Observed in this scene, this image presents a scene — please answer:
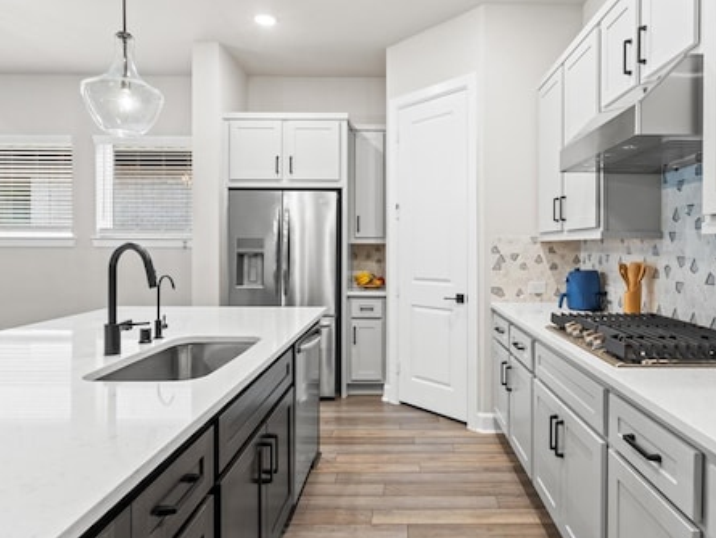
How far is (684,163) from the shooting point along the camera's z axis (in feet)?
7.33

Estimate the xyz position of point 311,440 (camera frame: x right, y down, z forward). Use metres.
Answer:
(-0.24, 0.93, 3.01)

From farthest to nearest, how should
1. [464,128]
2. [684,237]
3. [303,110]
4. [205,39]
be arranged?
[303,110] > [205,39] > [464,128] > [684,237]

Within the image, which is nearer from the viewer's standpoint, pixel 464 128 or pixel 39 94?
pixel 464 128

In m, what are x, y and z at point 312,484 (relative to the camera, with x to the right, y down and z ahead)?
(-0.23, 1.15, 2.98)

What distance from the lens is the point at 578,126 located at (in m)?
2.76

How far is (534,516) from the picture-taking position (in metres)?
2.53

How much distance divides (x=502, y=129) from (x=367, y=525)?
262 centimetres

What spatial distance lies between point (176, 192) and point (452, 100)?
3.18 metres

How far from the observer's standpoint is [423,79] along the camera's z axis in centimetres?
421

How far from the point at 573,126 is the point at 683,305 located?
1125 millimetres

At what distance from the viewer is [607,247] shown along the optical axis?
3169 mm

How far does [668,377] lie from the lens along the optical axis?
1483 mm

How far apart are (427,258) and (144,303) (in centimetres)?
315

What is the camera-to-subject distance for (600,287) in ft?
10.4

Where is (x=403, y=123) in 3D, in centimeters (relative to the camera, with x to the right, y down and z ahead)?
(38, -119, 435)

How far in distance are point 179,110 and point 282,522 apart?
4.58m

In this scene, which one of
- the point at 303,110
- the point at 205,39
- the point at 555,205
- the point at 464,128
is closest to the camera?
the point at 555,205

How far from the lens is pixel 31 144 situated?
5879 mm

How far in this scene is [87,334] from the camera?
2347 millimetres

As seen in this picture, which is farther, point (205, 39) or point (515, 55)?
point (205, 39)

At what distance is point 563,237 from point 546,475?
54.5 inches

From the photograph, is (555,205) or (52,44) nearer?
(555,205)
